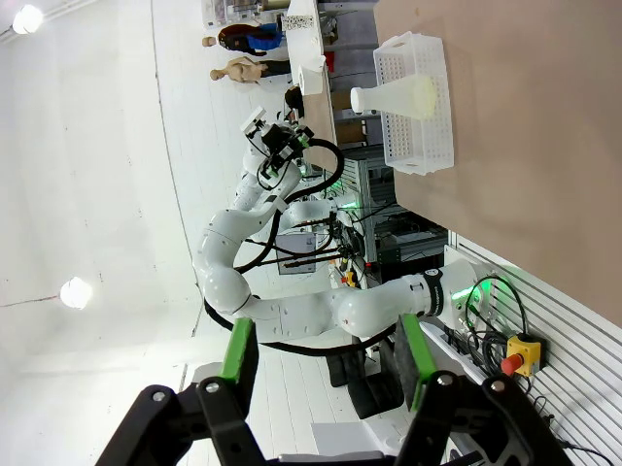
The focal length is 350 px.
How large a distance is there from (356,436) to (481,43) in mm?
1404

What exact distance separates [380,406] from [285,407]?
2.707 ft

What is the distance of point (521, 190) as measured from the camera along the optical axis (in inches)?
19.08

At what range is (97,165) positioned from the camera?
4.056 m

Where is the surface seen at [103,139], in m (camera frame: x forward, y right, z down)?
(4.002, -2.807, -1.323)

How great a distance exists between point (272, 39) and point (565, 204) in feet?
13.305

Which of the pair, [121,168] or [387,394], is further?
[121,168]

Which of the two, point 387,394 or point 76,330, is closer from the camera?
point 387,394

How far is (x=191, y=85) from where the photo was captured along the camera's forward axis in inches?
163.34

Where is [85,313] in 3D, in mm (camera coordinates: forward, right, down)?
(4412, -3413, 1119)

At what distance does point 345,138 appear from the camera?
3.582 meters

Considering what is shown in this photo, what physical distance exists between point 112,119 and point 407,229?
3.979 m

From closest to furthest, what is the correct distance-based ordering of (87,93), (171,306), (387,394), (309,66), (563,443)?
(563,443) < (309,66) < (387,394) < (87,93) < (171,306)

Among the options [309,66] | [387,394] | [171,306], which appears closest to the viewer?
[309,66]

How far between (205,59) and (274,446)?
445.4cm

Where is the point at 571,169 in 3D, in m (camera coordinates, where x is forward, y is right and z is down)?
(0.371, 0.341, -0.091)

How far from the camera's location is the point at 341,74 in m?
3.347

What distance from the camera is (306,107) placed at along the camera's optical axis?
2243mm

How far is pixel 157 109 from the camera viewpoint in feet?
13.490

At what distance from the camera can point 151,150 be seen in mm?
4210

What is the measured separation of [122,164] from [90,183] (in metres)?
0.548

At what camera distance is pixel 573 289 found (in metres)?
0.395

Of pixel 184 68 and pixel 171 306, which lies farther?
pixel 171 306
